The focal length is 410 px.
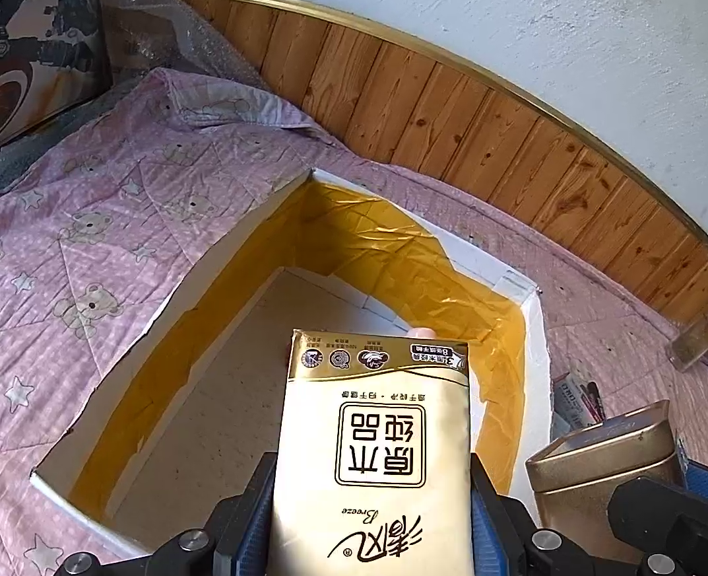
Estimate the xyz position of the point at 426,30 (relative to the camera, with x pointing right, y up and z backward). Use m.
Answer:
(0.107, 0.416, -0.546)

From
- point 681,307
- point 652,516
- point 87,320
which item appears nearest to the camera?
point 652,516

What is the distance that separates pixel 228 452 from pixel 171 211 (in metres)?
0.29

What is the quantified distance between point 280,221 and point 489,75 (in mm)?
457

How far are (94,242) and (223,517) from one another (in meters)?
0.38

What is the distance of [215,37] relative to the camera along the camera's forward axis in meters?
0.56

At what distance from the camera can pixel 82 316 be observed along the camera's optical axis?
297 millimetres

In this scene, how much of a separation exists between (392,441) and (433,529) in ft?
0.08

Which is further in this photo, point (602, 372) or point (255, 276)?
point (602, 372)

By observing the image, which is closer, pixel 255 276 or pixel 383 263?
pixel 255 276

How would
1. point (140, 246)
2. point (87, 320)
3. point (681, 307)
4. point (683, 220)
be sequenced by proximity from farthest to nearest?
1. point (681, 307)
2. point (683, 220)
3. point (140, 246)
4. point (87, 320)

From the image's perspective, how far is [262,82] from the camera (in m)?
0.64

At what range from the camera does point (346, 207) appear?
352 millimetres

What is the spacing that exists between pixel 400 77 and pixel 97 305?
54.5 centimetres

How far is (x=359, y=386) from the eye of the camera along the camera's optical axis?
0.11 meters

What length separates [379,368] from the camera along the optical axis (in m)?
0.11

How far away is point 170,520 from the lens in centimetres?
21.1

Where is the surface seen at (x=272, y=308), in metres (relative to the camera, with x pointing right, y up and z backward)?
(-0.075, -0.018, -0.371)

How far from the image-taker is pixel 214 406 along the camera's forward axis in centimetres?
28.3

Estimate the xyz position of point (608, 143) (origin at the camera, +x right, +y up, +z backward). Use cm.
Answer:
(42.2, 26.6, -56.2)

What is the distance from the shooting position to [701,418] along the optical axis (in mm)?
527

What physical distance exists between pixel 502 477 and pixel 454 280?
0.18 meters

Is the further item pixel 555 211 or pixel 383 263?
pixel 555 211
